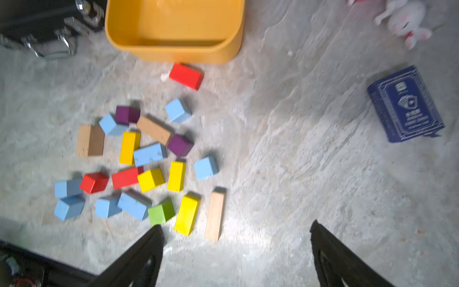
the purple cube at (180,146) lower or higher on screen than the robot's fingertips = higher
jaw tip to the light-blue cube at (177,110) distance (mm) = 252
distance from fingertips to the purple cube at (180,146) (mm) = 224
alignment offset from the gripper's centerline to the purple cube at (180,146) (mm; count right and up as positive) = [-98, -50]
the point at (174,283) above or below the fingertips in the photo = below
